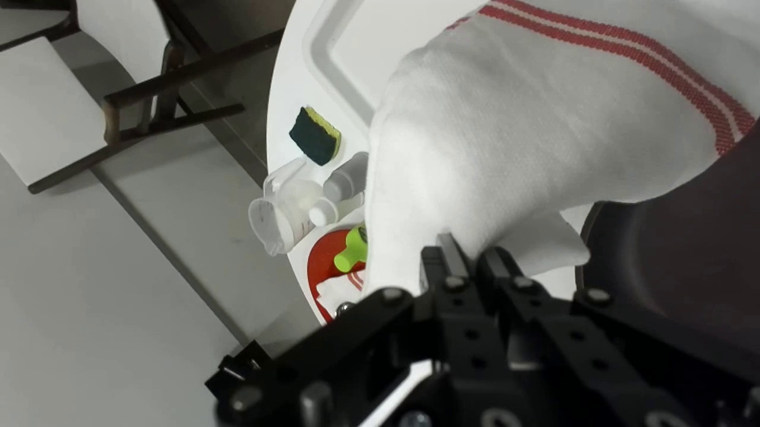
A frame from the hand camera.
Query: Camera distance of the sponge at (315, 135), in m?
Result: 0.55 metres or so.
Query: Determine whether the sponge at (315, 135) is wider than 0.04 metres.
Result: Yes
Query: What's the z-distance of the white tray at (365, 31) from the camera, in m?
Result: Looks like 0.46 metres.
